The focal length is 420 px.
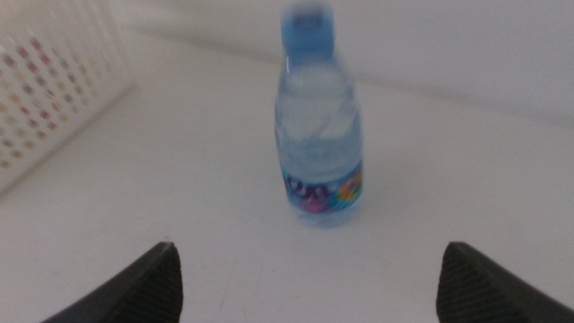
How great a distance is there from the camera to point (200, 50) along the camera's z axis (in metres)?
0.59

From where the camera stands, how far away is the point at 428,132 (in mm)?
416

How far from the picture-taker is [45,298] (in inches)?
13.17

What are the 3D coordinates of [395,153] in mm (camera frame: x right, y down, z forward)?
(102, -8, 401)

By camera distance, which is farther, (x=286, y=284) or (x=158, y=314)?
(x=286, y=284)

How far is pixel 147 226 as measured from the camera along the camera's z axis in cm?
37.3

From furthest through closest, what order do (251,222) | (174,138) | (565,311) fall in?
(174,138) > (251,222) > (565,311)

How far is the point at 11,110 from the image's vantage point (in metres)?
0.42

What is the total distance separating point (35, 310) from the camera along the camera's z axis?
328mm

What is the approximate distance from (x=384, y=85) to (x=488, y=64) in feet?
0.35

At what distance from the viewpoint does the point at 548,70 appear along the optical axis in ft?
1.28

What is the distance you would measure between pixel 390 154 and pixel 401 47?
0.405ft

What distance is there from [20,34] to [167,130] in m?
0.16

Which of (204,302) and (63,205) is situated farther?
(63,205)

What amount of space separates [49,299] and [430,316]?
0.946ft

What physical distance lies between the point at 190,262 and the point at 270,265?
66 millimetres

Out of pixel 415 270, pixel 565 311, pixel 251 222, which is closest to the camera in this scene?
pixel 565 311

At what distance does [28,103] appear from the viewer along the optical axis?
0.43 meters

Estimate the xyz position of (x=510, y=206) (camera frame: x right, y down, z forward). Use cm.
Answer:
(18.0, 3.6, 34.5)

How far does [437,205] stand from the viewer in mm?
354

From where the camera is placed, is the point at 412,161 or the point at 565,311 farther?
the point at 412,161

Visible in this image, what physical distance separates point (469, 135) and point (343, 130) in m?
0.17

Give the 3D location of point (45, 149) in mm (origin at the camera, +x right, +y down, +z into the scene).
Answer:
(-265, -13, 464)
